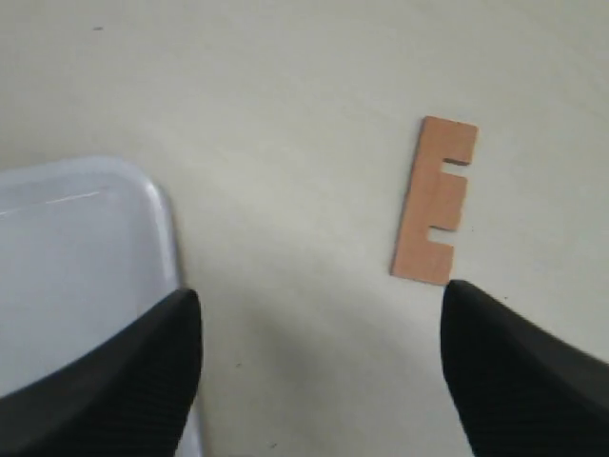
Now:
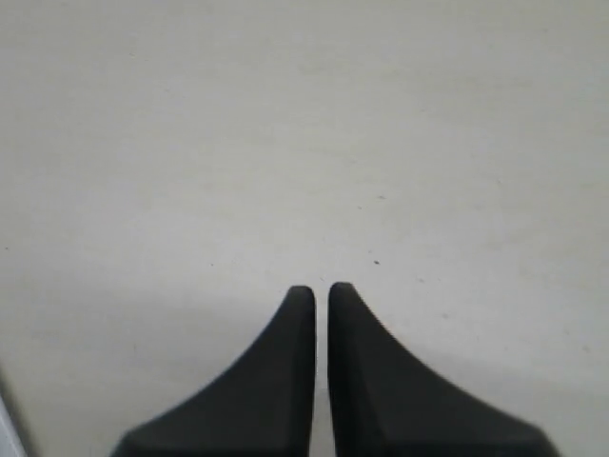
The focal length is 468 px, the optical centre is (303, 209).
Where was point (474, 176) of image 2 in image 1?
out of view
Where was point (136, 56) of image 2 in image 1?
[478, 232]
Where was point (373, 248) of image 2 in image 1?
out of view
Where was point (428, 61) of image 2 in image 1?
out of view
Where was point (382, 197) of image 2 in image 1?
out of view
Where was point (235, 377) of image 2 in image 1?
on the gripper
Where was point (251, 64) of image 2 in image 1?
out of view
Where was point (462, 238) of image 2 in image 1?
out of view
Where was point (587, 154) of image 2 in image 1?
out of view
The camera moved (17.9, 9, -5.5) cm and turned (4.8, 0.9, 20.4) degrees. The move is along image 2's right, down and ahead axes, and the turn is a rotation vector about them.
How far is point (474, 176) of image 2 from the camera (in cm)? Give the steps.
Match in image 1: out of view, so can't triangulate
Depth ≈ 25.8 cm
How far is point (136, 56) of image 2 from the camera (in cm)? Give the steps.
Match in image 1: (478, 232)
Lens distortion: small
Corrected for the turn = (478, 232) rotated by (-4.8, -0.9, -20.4) degrees = (474, 209)
Shift in x = 474 - 136 = 338 px
Pixels from centre = 474 - 303 = 171 px
Depth = (focal length × move right - pixels from centre × move ahead) / shift = (468 × 17.9 - 171 × (-5.5)) / 338 = (8377.2 - (-940.5)) / 338 = 9317.7 / 338 = 27.6 cm
